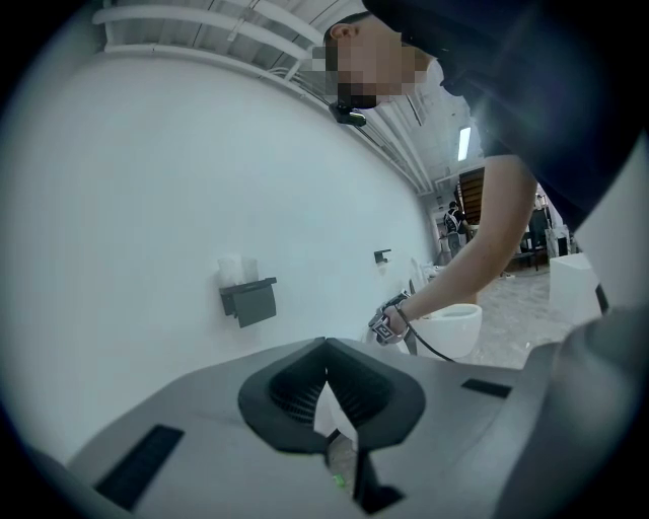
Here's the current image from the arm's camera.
how far away is pixel (413, 278) from the camera in this shot
In cm, please. Digits only. 128.6
Could you estimate how far pixel (268, 193) is from the camera? In cm, please. Digits only. 65.5
How far away does pixel (403, 208) sit from the point where this was shot? In cm, please. Digits only. 231.0
